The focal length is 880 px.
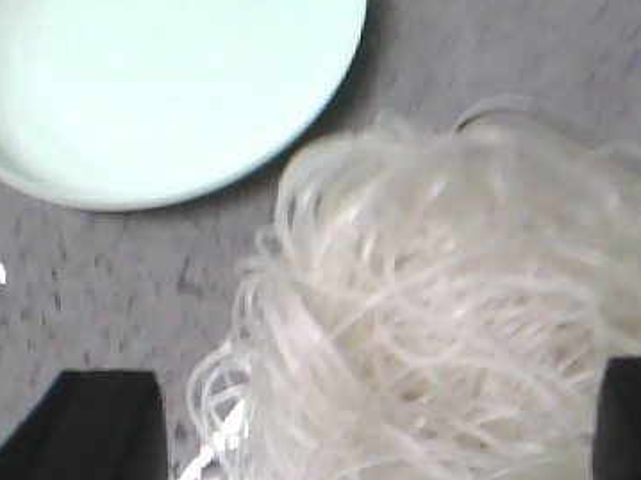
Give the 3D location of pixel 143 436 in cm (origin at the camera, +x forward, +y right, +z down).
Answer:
(9.6, -1.9, 2.1)

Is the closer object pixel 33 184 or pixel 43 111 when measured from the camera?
pixel 33 184

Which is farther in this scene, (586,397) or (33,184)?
(33,184)

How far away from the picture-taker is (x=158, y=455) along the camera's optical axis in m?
0.102

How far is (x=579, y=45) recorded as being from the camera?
0.347m

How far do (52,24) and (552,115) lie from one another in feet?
0.718

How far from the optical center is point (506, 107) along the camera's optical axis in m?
0.343

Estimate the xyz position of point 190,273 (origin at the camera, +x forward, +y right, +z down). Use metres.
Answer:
(0.342, -0.050, 0.013)

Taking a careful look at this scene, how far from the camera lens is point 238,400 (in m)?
0.316

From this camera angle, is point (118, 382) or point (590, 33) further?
point (590, 33)

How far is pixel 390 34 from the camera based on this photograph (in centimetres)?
36.4

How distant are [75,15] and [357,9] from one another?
12.9 centimetres

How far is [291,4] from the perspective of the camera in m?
0.372

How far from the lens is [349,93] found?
0.357m

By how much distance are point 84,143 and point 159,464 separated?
0.923 feet

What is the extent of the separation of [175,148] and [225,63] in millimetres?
43

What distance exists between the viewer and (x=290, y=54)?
0.363 meters

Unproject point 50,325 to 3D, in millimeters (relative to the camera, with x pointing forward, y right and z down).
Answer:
(345, -103, 32)

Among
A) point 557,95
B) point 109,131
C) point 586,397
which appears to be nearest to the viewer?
point 586,397

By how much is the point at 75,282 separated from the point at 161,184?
0.050 m

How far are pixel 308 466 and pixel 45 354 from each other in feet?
0.495

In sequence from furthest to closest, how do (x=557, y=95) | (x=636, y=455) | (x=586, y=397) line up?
(x=557, y=95) > (x=586, y=397) > (x=636, y=455)

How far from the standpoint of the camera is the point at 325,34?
362 millimetres
